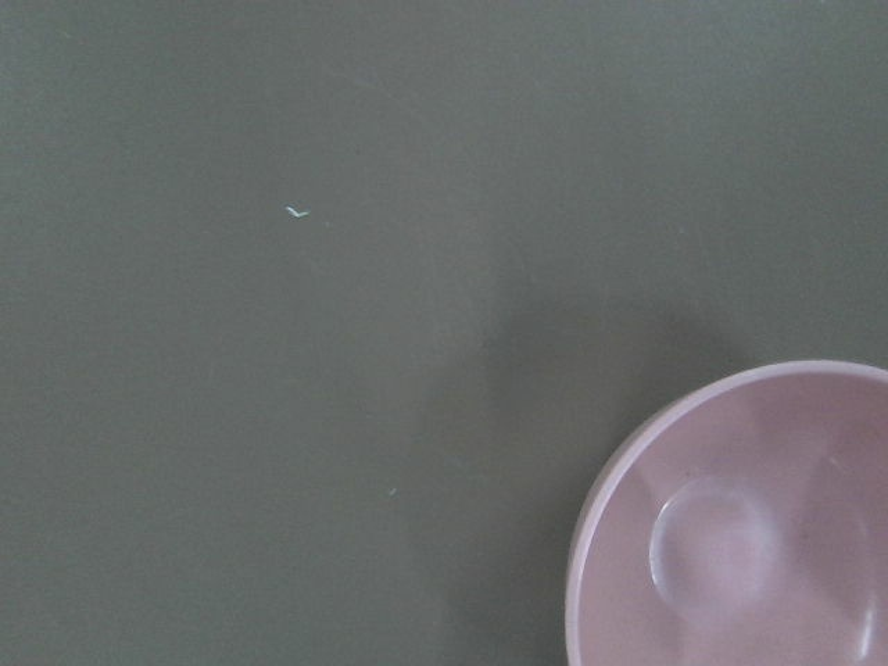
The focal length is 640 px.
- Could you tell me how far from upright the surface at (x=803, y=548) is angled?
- 80 deg
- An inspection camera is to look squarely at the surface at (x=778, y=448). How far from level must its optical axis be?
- 63 deg
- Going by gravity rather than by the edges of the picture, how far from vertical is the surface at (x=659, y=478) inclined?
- 66 deg
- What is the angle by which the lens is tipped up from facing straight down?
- 2 deg
